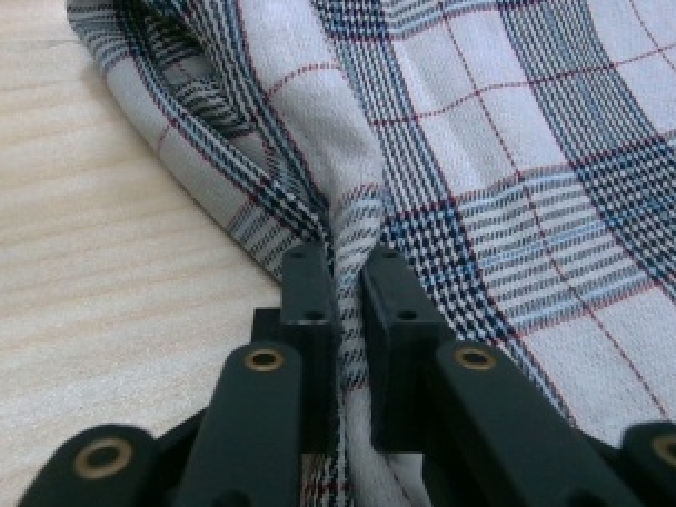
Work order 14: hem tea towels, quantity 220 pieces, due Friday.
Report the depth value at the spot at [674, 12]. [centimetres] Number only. 18.4
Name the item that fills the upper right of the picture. It is a plaid piece of fabric.
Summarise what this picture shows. A black gripper pinches a fold of white, blue and black checked cloth with thin red lines, lying on a pale wooden surface.
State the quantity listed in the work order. The quantity listed is 220 pieces.
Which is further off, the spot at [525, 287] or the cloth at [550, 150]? cloth at [550, 150]
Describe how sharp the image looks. Slightly soft and grainy, low resolution.
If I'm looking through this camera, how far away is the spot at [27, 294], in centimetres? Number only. 10.1
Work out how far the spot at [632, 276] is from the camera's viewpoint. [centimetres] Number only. 12.1
